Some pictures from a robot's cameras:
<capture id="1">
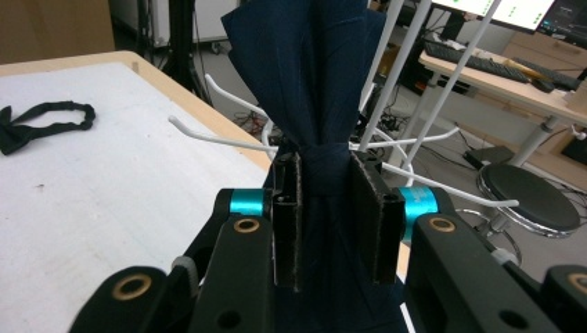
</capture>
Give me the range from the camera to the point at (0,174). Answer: 367 millimetres
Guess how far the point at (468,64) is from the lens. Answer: 1236 millimetres
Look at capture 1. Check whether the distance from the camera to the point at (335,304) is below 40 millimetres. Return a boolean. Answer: false
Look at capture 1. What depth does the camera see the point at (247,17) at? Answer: 92 millimetres
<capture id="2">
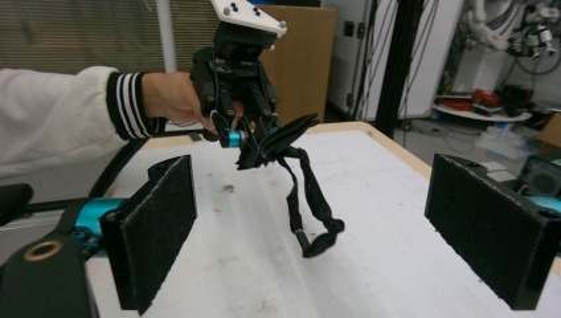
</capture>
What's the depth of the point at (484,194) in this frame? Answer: 74 millimetres
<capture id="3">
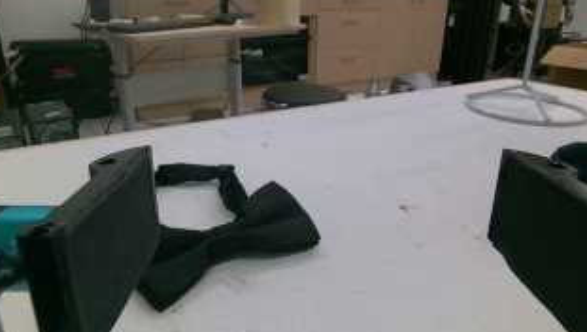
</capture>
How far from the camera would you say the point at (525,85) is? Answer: 517 millimetres
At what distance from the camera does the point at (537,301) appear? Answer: 198 millimetres
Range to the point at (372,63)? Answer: 3259 millimetres
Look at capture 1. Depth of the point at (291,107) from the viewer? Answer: 98 millimetres
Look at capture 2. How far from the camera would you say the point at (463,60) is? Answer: 2739 millimetres
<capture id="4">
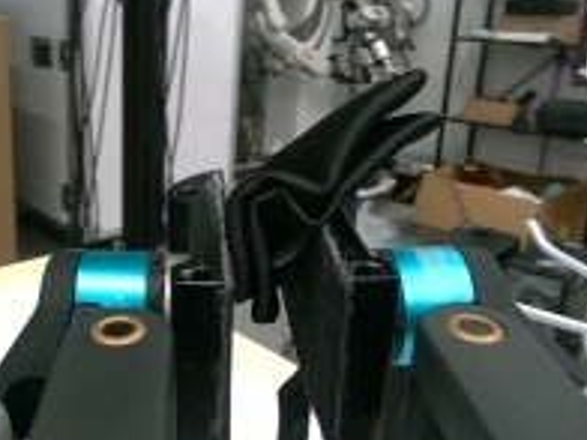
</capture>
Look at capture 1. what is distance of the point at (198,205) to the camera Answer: 394 millimetres
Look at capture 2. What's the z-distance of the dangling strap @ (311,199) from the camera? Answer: 248 millimetres
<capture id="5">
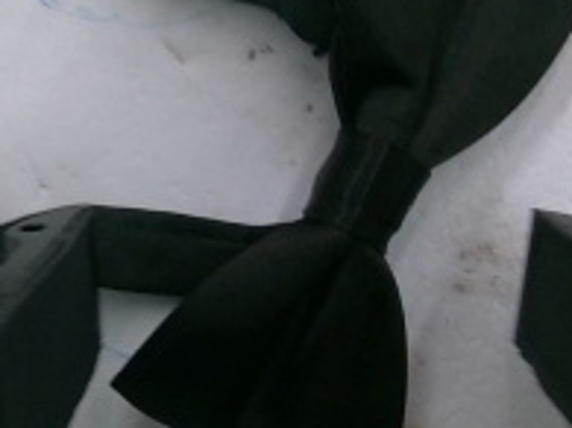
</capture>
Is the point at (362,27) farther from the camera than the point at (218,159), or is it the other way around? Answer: the point at (218,159)
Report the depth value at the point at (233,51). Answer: 121 millimetres
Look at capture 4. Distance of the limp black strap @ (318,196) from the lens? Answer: 99 millimetres
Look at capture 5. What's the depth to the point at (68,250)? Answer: 84 millimetres
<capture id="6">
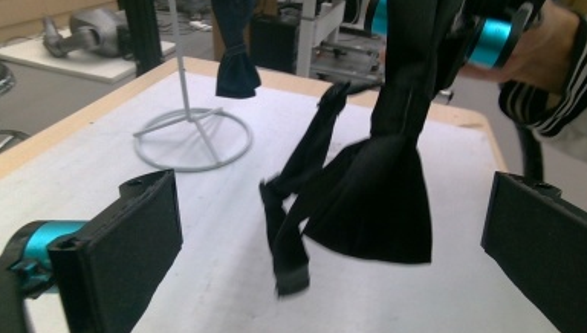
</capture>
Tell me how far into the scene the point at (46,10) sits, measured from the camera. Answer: 2463 millimetres
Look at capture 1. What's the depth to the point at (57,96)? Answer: 512 millimetres
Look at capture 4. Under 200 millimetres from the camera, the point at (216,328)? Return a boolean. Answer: true
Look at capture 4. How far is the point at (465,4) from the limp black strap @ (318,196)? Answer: 3588 millimetres
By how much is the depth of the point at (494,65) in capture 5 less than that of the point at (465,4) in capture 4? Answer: 3308 millimetres
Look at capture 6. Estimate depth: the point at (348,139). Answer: 435 millimetres
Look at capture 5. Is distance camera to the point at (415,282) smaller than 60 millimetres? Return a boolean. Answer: false
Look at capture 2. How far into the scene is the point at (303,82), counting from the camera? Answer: 2038 millimetres
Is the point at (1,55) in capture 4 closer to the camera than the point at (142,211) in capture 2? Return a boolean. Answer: false
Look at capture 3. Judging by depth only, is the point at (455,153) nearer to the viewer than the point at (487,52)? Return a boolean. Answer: true
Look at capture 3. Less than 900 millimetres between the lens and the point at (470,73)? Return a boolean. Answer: false
